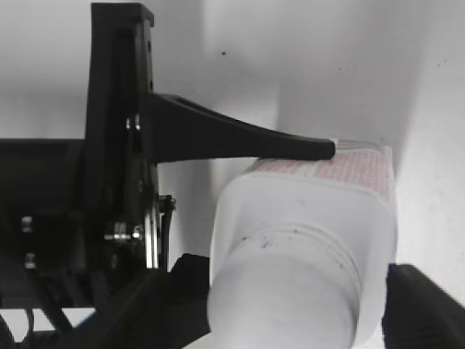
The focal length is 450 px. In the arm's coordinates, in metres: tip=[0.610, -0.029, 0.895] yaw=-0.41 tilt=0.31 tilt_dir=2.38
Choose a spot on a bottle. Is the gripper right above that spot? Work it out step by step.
Bottle: pixel (304, 234)
Going straight down, the gripper lands at: (277, 299)
Error right in the image ≈ 0.008 m
Error up in the image ≈ 0.022 m
Image right, in the arm's axes = (cos(yaw), sin(yaw)) = (cos(-0.41), sin(-0.41)) = (0.917, -0.399)
Image up, in the arm's axes = (-sin(yaw), cos(yaw)) = (0.399, 0.917)
Move = error right × image right + error up × image up = 0.008 × (0.917, -0.399) + 0.022 × (0.399, 0.917) = (0.016, 0.017) m
Target = tip + move = (0.610, -0.029) + (0.016, 0.017) = (0.626, -0.012) m
Length of the move = √(0.016² + 0.017²) = 0.023 m
Lined up (within 0.02 m)? 0.023 ≥ 0.02, so no
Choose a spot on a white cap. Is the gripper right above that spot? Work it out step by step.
White cap: pixel (284, 299)
Going straight down, the gripper lands at: (277, 299)
Error right in the image ≈ 0.006 m
Error up in the image ≈ 0.011 m
Image right, in the arm's axes = (cos(yaw), sin(yaw)) = (cos(-0.41), sin(-0.41)) = (0.917, -0.399)
Image up, in the arm's axes = (-sin(yaw), cos(yaw)) = (0.399, 0.917)
Move = error right × image right + error up × image up = 0.006 × (0.917, -0.399) + 0.011 × (0.399, 0.917) = (0.010, 0.008) m
Target = tip + move = (0.610, -0.029) + (0.010, 0.008) = (0.620, -0.021) m
Length of the move = √(0.010² + 0.008²) = 0.013 m
Lined up (within 0.02 m)? 0.013 < 0.02, so yes
